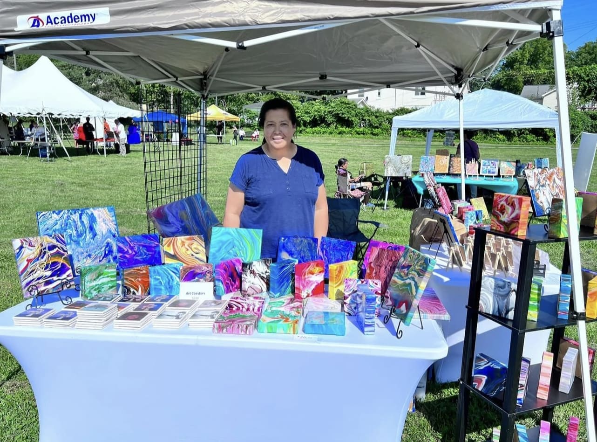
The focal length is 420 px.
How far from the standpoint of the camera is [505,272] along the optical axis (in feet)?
7.34

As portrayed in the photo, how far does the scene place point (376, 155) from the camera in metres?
17.4

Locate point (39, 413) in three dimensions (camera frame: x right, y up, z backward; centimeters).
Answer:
(-108, -80, -175)

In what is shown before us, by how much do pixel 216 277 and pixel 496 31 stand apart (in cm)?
237

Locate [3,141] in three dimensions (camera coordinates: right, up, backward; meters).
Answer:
(-10.46, 2.82, -14.96)

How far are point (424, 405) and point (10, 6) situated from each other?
2.75m

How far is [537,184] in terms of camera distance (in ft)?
6.54

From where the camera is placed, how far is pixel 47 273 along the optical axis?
73.3 inches

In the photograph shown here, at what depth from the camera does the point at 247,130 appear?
33.3 meters

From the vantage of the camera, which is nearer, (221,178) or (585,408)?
(585,408)

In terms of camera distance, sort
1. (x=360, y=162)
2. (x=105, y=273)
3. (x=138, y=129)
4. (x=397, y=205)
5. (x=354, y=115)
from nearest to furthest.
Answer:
(x=105, y=273) < (x=397, y=205) < (x=360, y=162) < (x=138, y=129) < (x=354, y=115)

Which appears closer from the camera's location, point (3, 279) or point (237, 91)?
point (3, 279)

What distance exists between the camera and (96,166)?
12234 millimetres

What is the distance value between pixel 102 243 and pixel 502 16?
7.88 feet

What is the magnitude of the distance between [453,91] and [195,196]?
259cm

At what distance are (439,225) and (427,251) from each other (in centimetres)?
19

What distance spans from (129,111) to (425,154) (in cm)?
1180

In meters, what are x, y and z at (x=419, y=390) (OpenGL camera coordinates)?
(0.70, -0.98, -2.45)

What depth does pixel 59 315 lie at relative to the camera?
5.45 feet

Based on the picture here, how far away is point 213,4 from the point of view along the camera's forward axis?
1590 mm

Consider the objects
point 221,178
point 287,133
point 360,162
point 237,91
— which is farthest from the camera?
point 360,162

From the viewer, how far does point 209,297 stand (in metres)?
1.89

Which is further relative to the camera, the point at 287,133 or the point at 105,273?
the point at 287,133
